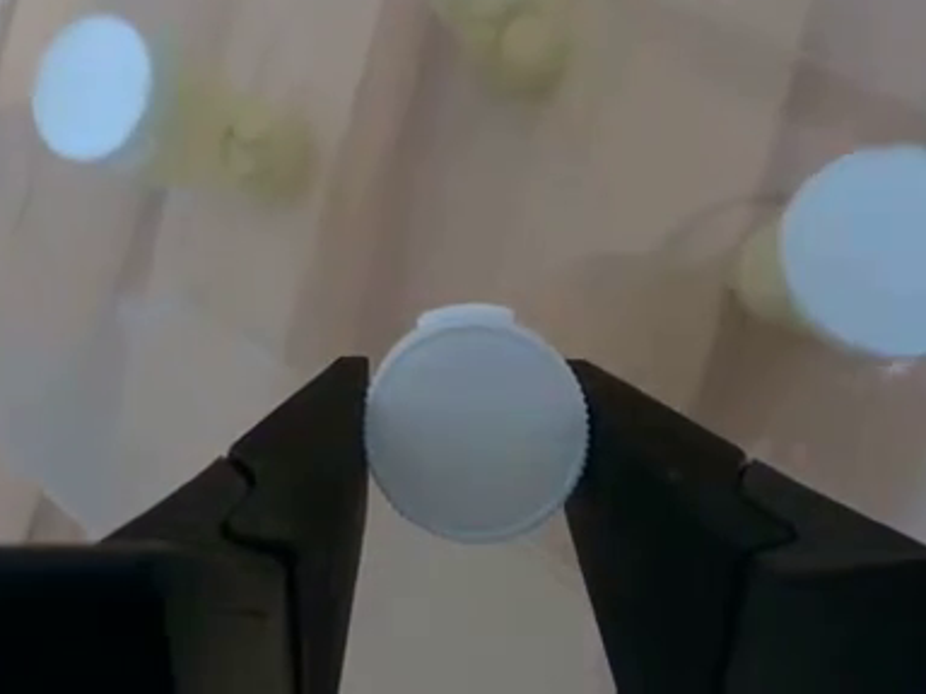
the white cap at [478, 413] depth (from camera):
0.09 m
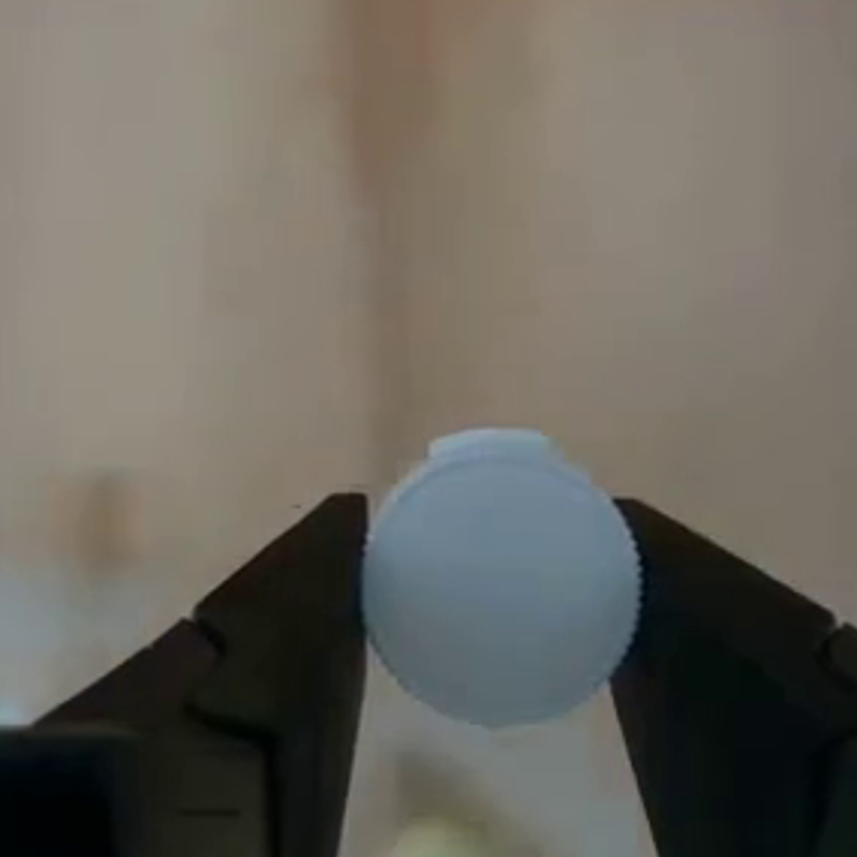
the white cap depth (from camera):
0.09 m
